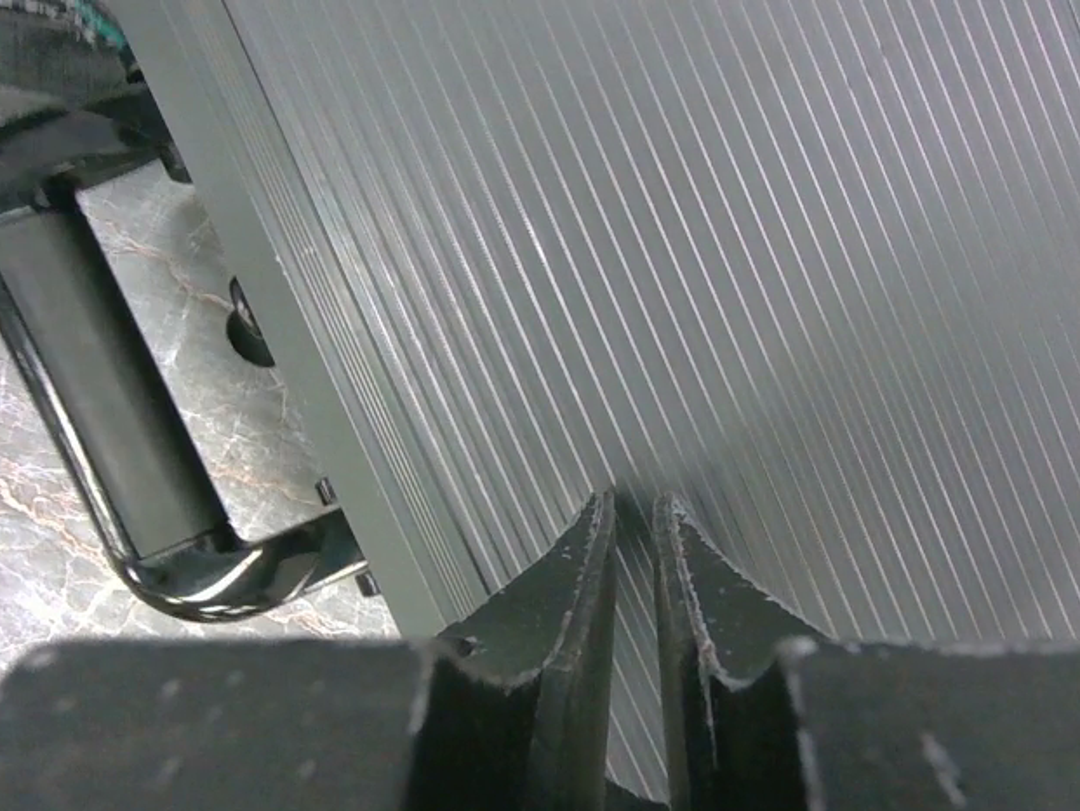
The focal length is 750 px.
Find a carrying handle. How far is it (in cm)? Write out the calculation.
Pixel: (207, 575)
Edge pixels: (27, 115), (256, 611)
Span in pixels = sqrt((256 - 27)^2 + (611 - 115)^2) = 546 px
True span ≈ 12.9 cm
Depth = focal length * true span / span in pixels = 750 * 12.9 / 546 = 17.7 cm
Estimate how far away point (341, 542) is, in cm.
18.9
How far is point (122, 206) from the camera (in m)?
0.242
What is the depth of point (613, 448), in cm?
15.2
